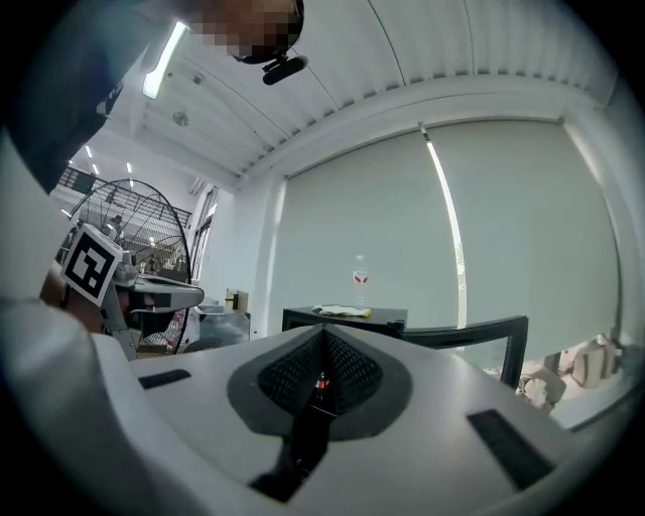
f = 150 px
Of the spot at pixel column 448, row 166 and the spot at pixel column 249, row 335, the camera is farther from the spot at pixel column 249, row 335.
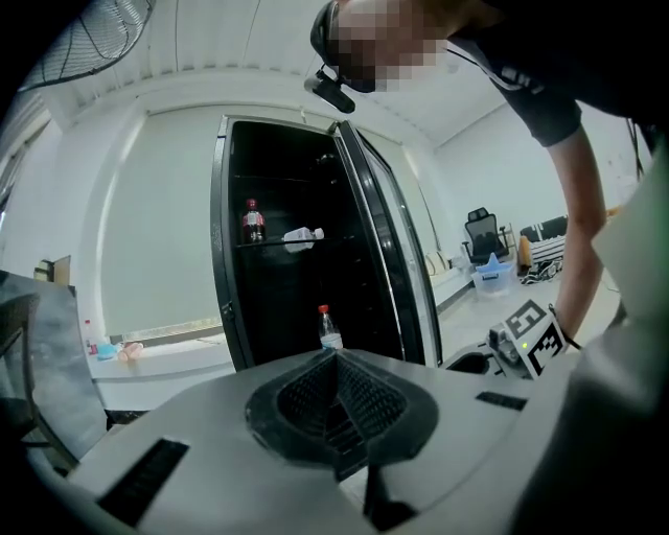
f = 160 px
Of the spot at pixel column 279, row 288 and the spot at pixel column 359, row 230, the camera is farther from the spot at pixel column 279, row 288.
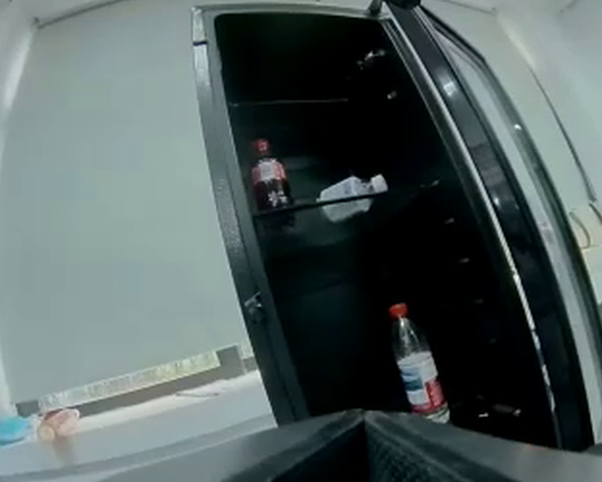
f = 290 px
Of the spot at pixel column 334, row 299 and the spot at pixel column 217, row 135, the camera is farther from the spot at pixel column 334, row 299.
